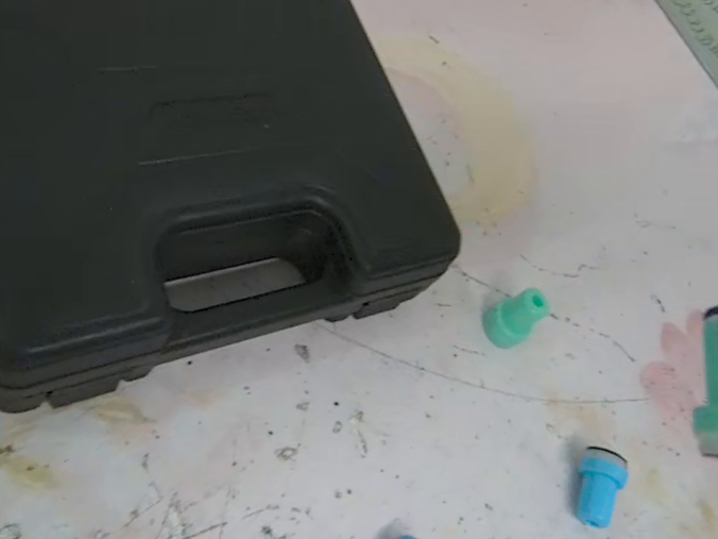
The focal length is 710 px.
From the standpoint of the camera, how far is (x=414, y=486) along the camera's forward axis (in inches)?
14.91

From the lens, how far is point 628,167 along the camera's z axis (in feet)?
1.871

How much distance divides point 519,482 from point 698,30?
592mm

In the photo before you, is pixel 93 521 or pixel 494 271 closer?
pixel 93 521

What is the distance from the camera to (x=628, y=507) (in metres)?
0.427

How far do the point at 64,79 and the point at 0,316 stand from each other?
10.9 cm

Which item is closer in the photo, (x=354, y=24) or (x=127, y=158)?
(x=127, y=158)

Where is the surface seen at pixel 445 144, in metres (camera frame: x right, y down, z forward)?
(0.061, -0.084, 0.496)

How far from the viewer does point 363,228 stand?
0.352 metres

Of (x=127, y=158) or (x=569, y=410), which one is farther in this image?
(x=569, y=410)

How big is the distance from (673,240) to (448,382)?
25.0cm

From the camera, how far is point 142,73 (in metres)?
0.337

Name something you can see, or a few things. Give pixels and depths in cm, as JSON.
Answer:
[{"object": "case", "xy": [153, 144], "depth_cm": 32.3}]

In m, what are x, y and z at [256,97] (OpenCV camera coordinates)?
(-0.052, -0.083, 0.359)

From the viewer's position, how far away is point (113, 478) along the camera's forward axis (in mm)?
322

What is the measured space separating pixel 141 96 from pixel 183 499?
173mm

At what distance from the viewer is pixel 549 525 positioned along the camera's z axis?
0.401 meters

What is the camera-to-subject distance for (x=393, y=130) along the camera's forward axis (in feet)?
1.275
